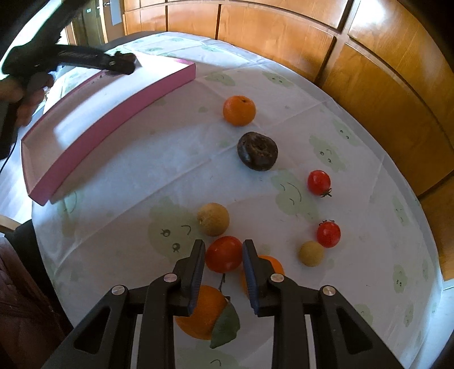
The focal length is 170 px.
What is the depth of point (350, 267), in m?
0.145
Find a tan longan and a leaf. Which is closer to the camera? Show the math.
Tan longan: at (213, 219), depth ≈ 12.9 cm
Leaf: at (225, 327), depth ≈ 8.4 cm
Depths: 8.4 < 12.9
Answer: leaf
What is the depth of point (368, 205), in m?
0.182
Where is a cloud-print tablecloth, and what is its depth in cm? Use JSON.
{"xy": [326, 148], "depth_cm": 21.2}
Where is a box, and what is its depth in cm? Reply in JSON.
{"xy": [119, 94], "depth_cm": 21.2}
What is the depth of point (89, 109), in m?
0.195
